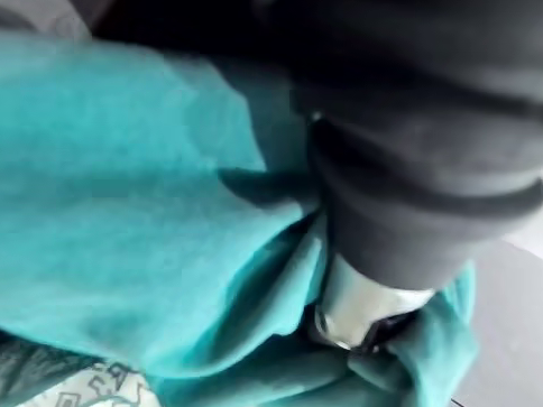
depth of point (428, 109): 4.8cm.
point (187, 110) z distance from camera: 6.5cm.
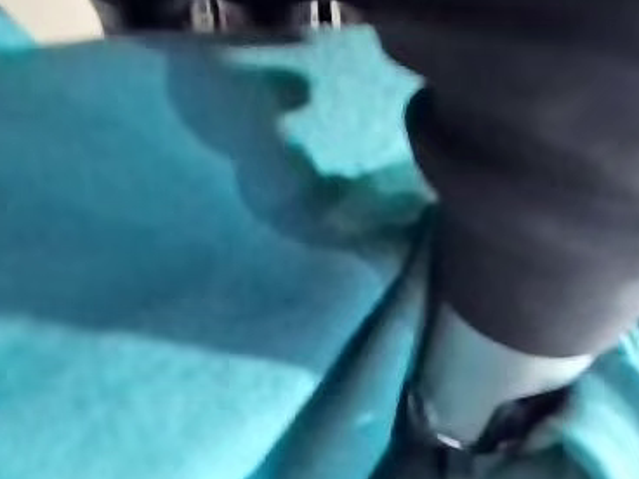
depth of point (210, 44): 7.7cm.
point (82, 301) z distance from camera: 6.7cm.
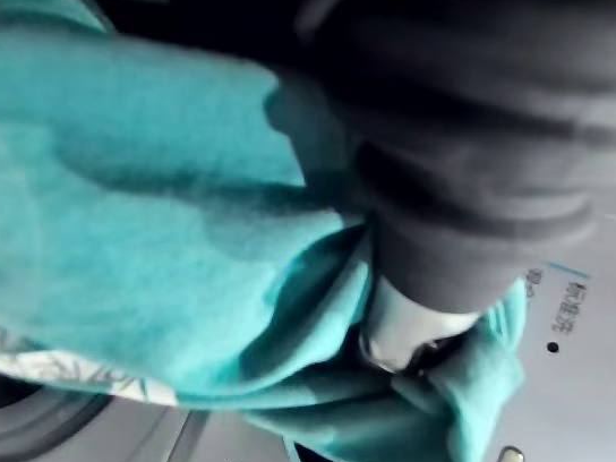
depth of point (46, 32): 5.2cm.
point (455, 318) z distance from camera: 6.9cm.
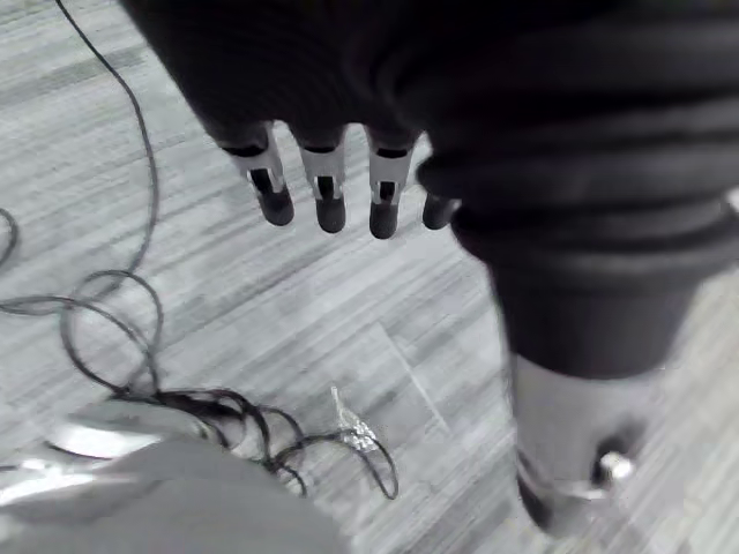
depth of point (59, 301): 44.7cm.
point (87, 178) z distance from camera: 47.5cm.
